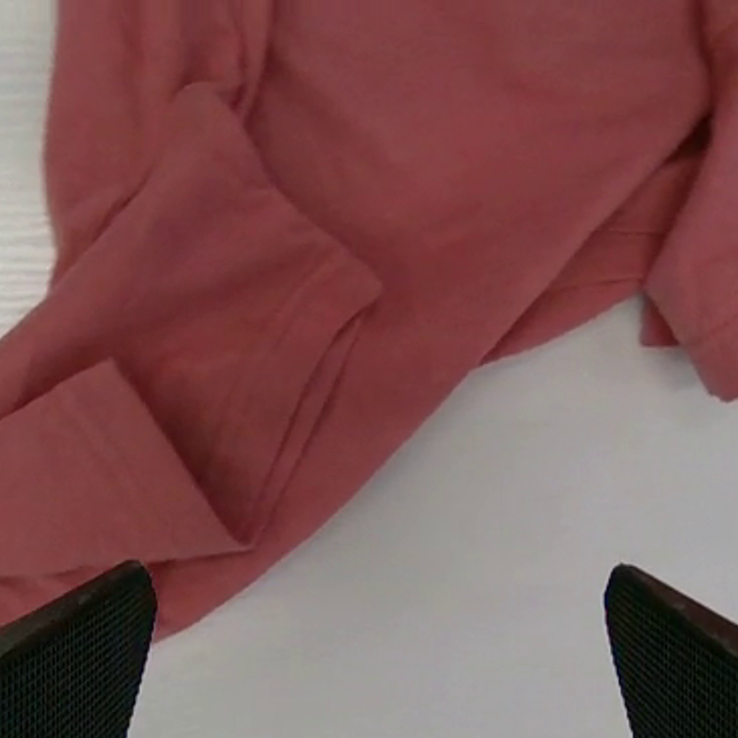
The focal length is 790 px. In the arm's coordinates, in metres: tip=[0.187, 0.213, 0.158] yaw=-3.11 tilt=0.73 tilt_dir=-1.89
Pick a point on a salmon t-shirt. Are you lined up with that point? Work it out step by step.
Salmon t-shirt: pixel (326, 207)
Spot straight below the gripper: (267, 463)
Error right in the image ≈ 0.022 m
Error up in the image ≈ 0.086 m
Image right, in the arm's axes = (cos(yaw), sin(yaw)) = (cos(-3.11), sin(-3.11)) = (-1.000, -0.032)
Image up, in the arm's axes = (-sin(yaw), cos(yaw)) = (0.032, -1.000)
Move = error right × image right + error up × image up = 0.022 × (-1.000, -0.032) + 0.086 × (0.032, -1.000) = (-0.019, -0.087) m
Target = tip + move = (0.187, 0.213) + (-0.019, -0.087) = (0.168, 0.126) m
Distance to move = √((-0.019)² + (-0.087)²) = 0.089 m
Lined up (within 0.02 m)? 0.089 ≥ 0.02, so no
